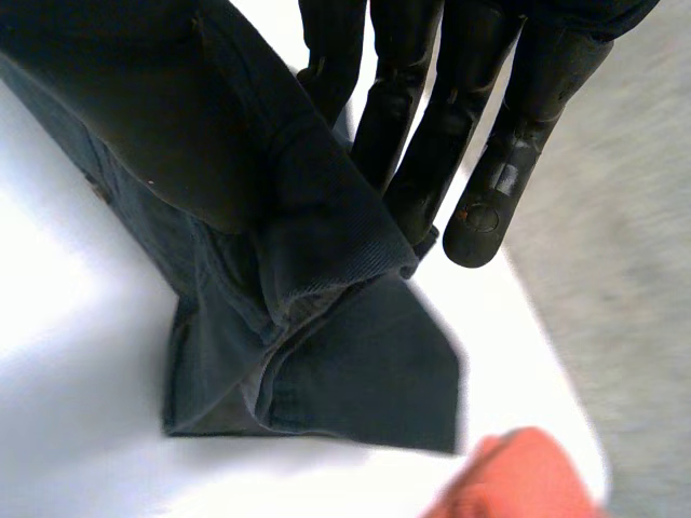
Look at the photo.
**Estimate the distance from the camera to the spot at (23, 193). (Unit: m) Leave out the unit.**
0.238

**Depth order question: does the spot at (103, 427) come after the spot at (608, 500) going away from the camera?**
No.

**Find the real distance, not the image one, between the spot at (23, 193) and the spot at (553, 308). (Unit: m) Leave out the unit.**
0.648

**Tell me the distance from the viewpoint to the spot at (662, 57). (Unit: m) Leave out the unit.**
0.509

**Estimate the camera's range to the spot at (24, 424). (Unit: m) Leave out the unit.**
0.201

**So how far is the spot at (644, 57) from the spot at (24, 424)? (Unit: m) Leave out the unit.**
0.695

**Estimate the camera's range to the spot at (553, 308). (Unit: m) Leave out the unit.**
0.636

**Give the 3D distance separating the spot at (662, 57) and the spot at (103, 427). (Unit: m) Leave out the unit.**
0.673

